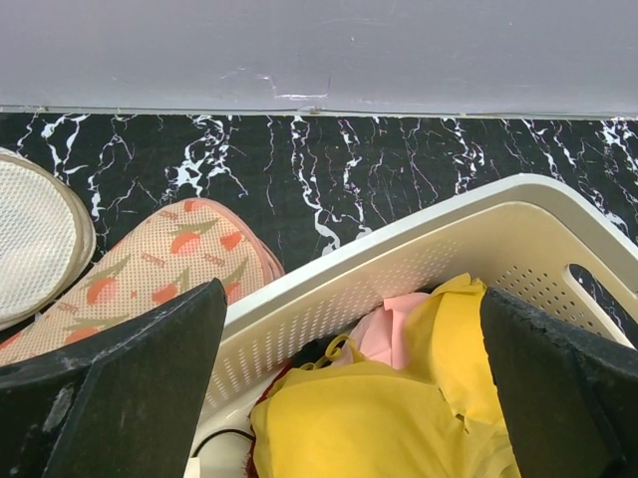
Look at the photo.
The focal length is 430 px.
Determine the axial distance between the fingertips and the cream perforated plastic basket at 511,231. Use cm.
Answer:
14.9 centimetres
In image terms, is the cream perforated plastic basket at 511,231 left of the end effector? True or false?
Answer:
false
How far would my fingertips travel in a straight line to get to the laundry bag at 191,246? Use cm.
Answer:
30.2 centimetres
